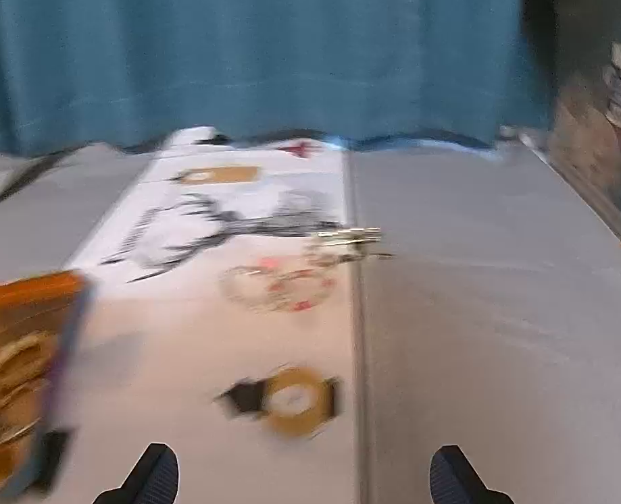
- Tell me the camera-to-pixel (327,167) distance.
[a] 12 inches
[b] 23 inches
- b
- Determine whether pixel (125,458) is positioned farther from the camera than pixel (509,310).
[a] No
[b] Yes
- a
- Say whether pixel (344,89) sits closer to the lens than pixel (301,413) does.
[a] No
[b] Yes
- a
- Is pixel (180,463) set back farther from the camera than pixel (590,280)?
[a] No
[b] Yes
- a
